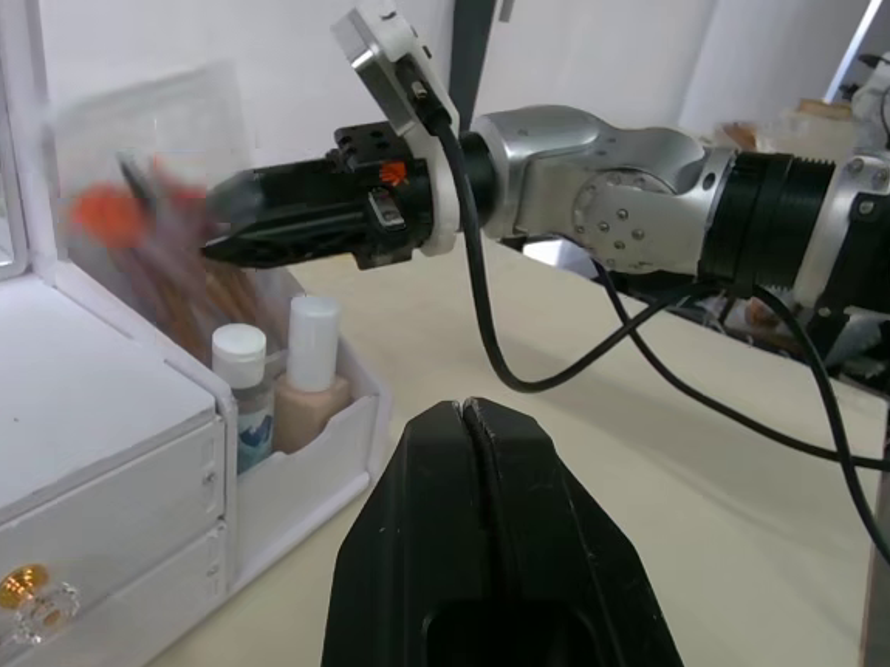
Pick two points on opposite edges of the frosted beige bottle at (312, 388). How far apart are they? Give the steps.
Actual size: about 7.3 cm
Endpoints: (311, 441), (315, 297)
Size in pixels = sqrt((315 - 311)^2 + (441 - 297)^2) = 144 px
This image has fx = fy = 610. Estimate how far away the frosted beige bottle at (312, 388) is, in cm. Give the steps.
Depth = focal length * actual size / size in pixels = 610 * 7.3 / 144 = 30.9 cm
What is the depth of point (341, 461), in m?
0.33
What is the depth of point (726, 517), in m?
0.39
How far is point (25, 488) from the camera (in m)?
0.17
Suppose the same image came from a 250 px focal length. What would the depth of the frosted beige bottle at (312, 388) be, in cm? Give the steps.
Depth = focal length * actual size / size in pixels = 250 * 7.3 / 144 = 12.7 cm
